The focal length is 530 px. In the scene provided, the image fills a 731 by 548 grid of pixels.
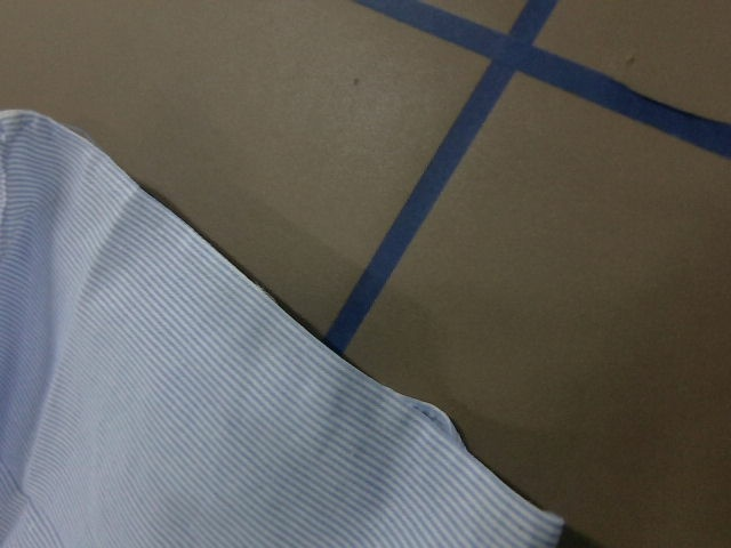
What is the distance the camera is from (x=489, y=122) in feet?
0.63

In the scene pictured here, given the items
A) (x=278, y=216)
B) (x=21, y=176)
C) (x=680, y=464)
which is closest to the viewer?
(x=680, y=464)

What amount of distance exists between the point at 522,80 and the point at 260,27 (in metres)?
0.12

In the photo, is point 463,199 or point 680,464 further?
point 463,199

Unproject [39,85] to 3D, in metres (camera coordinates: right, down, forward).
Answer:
(-0.187, -0.107, 0.300)

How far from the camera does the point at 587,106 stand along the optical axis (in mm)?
180

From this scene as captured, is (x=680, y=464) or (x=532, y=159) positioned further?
(x=532, y=159)

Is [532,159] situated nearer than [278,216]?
Yes

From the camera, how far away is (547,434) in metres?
0.17

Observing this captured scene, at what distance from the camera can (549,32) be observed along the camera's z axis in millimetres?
188

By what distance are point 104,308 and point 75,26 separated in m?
0.17

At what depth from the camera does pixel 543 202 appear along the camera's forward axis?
0.18 m

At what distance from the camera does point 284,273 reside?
0.22 m

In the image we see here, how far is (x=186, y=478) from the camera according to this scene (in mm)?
210

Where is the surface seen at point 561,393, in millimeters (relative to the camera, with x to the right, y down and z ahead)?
(63, 39, 171)

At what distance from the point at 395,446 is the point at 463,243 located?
0.08 m

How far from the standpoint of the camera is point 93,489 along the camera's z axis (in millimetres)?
235

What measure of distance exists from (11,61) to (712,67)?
36.0 cm

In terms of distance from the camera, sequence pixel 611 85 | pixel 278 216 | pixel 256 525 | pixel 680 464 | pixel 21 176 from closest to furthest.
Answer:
pixel 680 464
pixel 611 85
pixel 256 525
pixel 278 216
pixel 21 176

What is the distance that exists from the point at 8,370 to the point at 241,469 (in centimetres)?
14.6

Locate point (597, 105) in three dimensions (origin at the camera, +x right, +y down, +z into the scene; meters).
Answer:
(0.078, -0.056, 0.179)

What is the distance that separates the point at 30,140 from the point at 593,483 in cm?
27.7

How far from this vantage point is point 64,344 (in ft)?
0.81
